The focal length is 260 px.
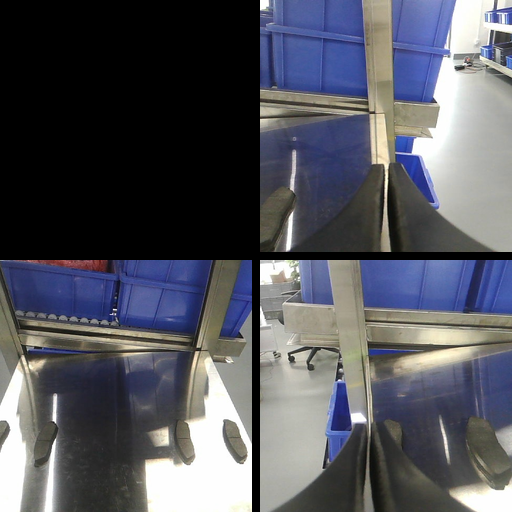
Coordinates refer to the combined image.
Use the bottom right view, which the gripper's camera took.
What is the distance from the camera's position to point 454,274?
0.68m

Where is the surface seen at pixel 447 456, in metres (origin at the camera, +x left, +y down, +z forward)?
(-0.071, 0.082, 0.314)

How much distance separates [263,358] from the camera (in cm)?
290.8

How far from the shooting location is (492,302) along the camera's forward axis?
0.69 metres

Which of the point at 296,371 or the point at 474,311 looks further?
the point at 296,371

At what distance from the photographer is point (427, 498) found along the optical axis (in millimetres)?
66

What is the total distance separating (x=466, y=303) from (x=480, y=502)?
59.3 centimetres

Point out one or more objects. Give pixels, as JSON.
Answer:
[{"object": "office chair", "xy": [311, 354]}]

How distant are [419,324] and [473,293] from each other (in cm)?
21.0

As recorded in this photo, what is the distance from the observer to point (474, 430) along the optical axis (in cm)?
34.3

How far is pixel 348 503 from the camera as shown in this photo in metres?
0.06

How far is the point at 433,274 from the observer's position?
673mm

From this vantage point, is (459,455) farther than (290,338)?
No

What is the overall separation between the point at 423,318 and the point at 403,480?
599 mm

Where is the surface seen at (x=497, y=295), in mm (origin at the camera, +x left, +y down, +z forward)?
(-283, -230, 677)

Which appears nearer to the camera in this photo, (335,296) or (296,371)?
(335,296)

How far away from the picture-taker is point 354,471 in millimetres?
80

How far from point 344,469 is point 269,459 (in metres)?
1.58
